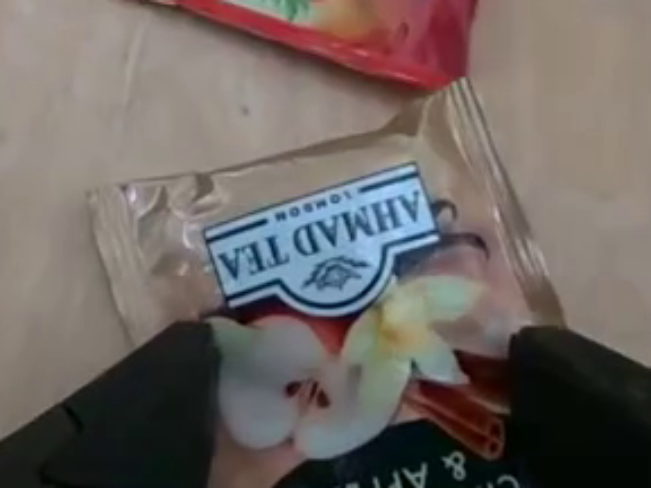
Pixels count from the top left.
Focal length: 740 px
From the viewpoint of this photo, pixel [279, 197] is ninety-two millimetres away.
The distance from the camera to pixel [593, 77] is one hundred three millimetres.
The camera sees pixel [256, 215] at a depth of ninety-one millimetres.
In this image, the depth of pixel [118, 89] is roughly ninety millimetres.
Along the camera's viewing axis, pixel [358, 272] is ninety-two millimetres out.
